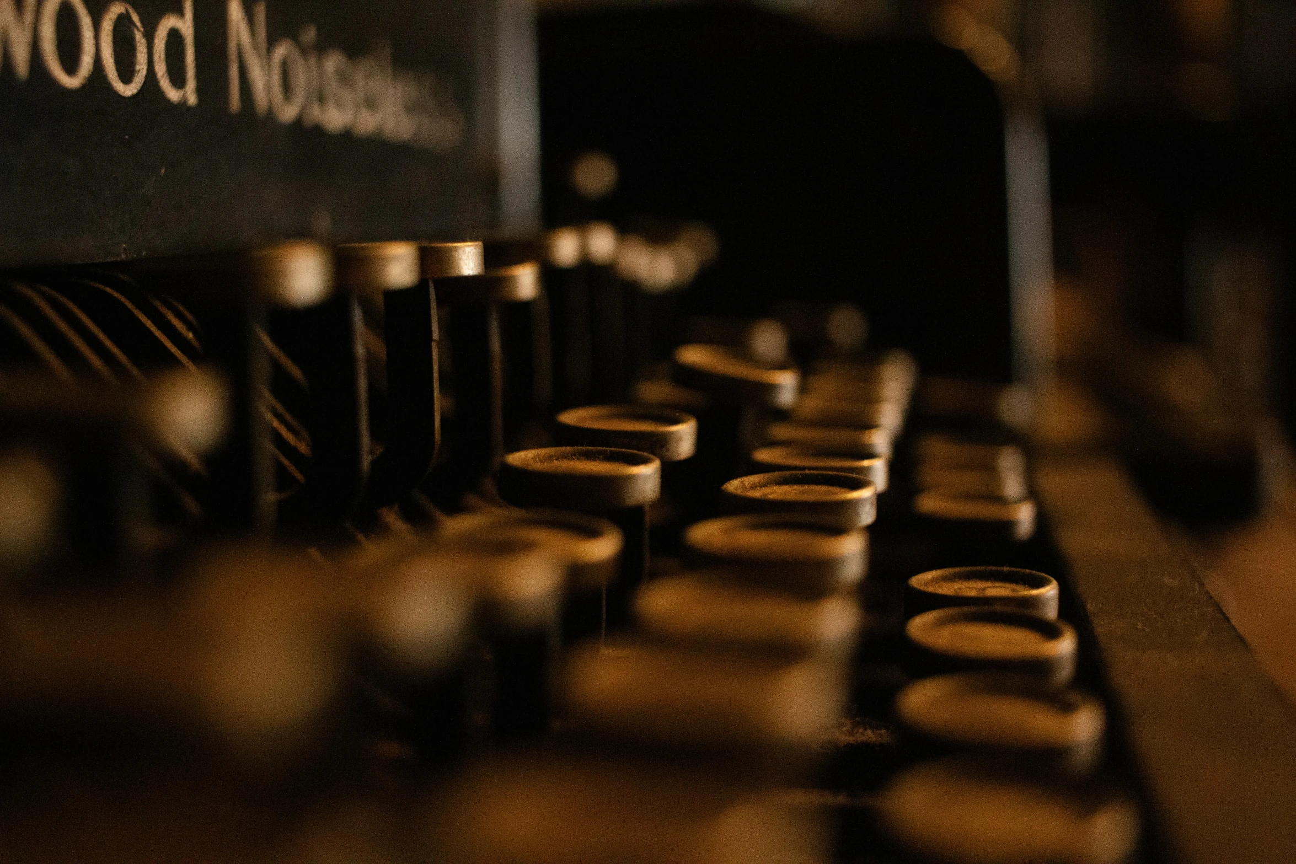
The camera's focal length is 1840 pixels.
Question: What's the biggest dimension of the brass colored ring at (552, 538)?
Answer: 0.014 m

Question: How much distance separates the camera from the brass colored ring at (552, 538)?
Options: 0.017 m | 0.035 m | 0.149 m | 0.072 m
Answer: 0.149 m

